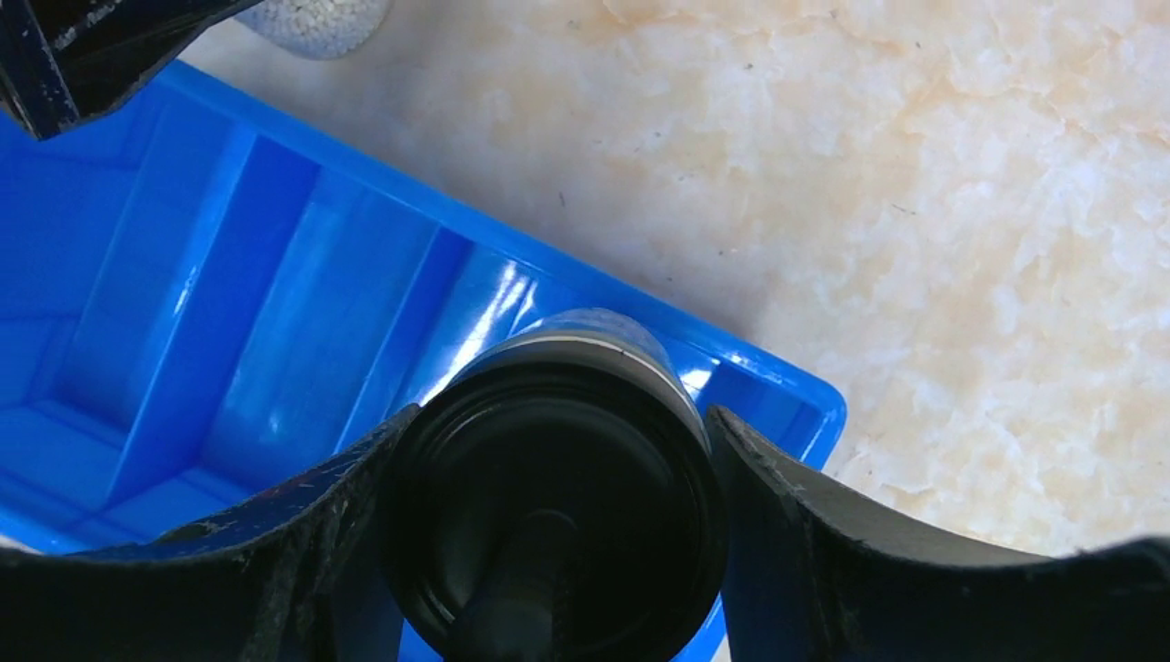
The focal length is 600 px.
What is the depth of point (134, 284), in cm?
30.2
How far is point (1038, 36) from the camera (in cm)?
28.6
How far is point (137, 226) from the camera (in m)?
0.30
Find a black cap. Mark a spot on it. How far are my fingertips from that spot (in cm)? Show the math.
Where the fingertips would meet: pixel (569, 417), depth: about 14.9 cm
Black cap: pixel (552, 531), depth: about 9.8 cm
Ahead = object depth - fingertip depth = 9.8 - 14.9 = -5.1 cm
Right of the fingertips: about -0.1 cm
Down from the fingertips: about 1.2 cm
Straight-line distance = sqrt(ahead^2 + right^2 + down^2) = sqrt((-5.1)^2 + (-0.1)^2 + 1.2^2) = 5.2 cm
